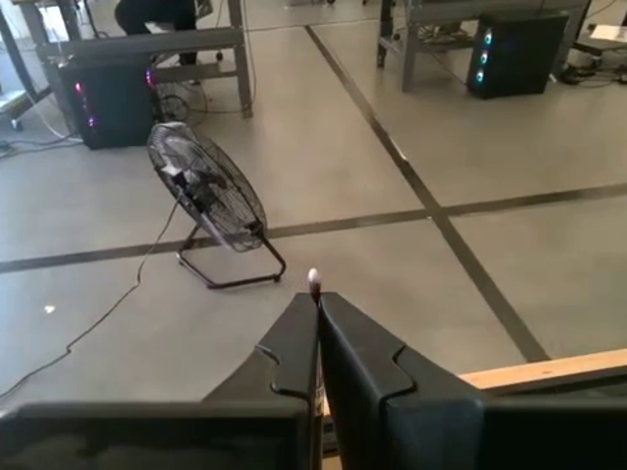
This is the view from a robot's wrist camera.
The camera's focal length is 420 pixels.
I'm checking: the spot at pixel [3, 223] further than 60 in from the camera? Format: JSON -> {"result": true}
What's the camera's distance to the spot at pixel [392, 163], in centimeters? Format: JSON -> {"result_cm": 233.7}
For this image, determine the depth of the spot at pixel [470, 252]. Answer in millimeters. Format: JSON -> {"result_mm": 1757}
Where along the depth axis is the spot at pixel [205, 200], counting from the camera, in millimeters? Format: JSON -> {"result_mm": 1440}
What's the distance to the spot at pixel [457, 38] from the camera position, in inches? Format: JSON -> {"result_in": 129.7}
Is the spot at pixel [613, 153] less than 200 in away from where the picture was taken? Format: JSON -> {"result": true}
